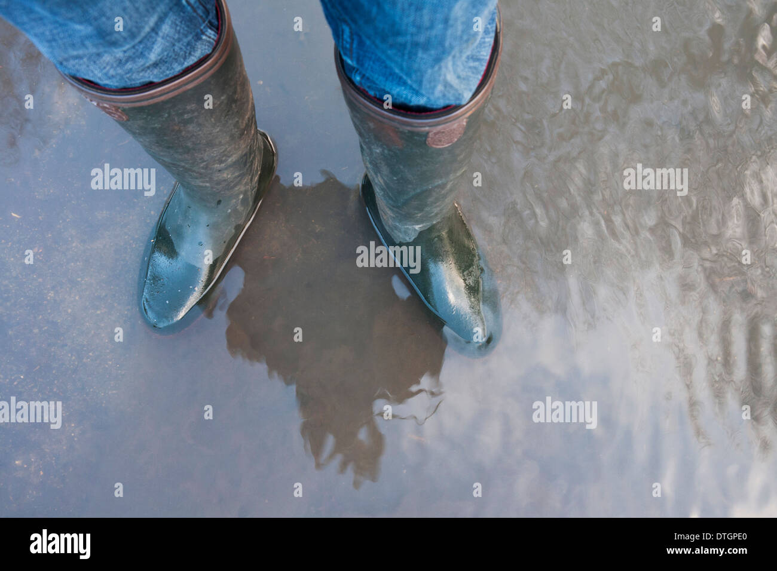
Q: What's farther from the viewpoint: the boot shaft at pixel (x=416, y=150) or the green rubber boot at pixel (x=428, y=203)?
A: The green rubber boot
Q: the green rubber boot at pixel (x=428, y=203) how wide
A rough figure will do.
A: Approx. 0.11 m
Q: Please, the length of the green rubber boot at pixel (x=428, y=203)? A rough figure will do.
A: Approx. 0.37 m
